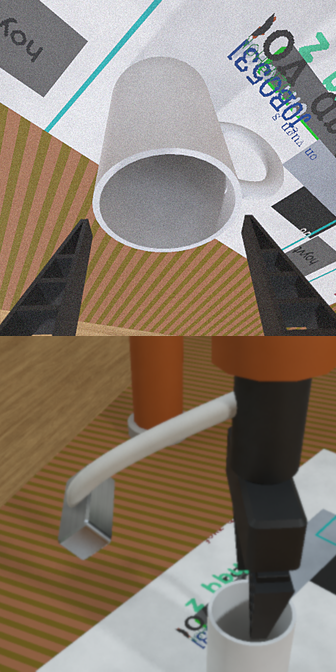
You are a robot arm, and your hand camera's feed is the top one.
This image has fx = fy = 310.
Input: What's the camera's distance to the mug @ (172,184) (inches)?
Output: 8.0 inches
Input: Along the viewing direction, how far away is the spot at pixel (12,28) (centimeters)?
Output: 18.5 centimeters
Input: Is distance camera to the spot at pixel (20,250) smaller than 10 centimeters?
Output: no
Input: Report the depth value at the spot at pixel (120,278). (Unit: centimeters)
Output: 36.3 centimeters
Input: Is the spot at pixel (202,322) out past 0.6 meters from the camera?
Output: no
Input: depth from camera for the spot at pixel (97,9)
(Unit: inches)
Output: 7.1 inches
